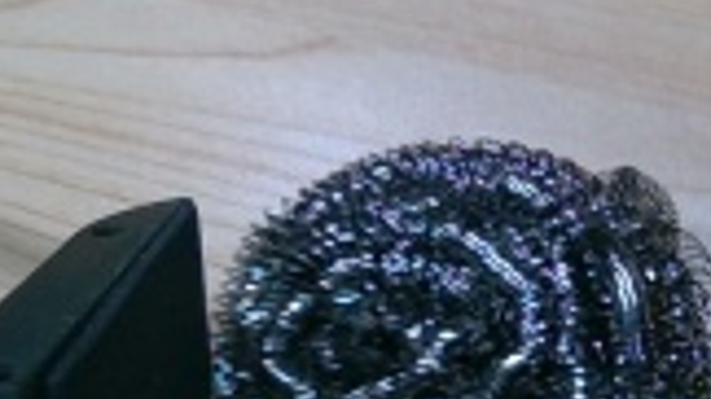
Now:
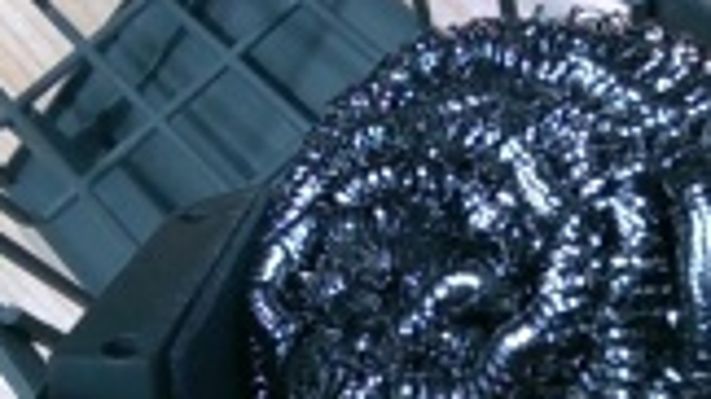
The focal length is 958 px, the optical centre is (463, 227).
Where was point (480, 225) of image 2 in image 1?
moved
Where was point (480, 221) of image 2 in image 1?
moved
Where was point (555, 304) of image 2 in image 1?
moved
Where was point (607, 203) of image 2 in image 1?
moved
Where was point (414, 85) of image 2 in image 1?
moved
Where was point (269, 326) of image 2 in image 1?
moved
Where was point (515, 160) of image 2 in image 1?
moved
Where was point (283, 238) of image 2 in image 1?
moved
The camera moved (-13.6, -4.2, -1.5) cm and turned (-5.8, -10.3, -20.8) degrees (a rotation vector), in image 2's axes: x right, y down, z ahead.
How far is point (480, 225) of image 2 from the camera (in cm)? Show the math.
In image 1: it moved, so can't triangulate
Estimated depth ≈ 8.3 cm
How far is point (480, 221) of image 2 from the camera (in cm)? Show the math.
In image 1: it moved, so can't triangulate
Estimated depth ≈ 8.3 cm
